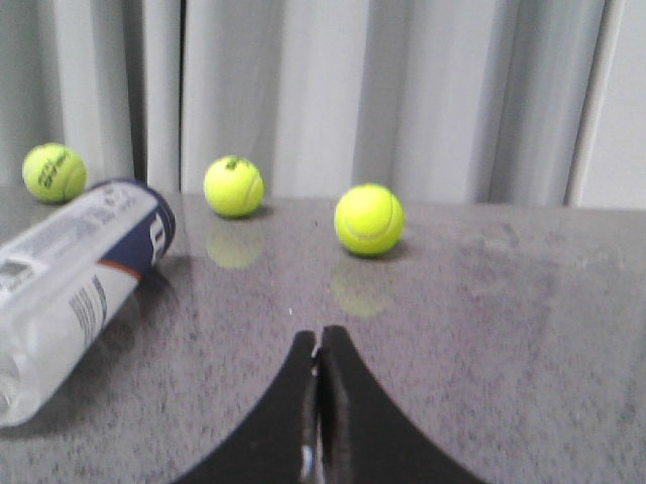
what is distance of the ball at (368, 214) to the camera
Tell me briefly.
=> Seen from the camera, the ball at (368, 214) lies at a depth of 0.461 metres.
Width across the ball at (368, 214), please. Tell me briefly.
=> Width-wise, the ball at (368, 214) comes in at 0.068 metres.
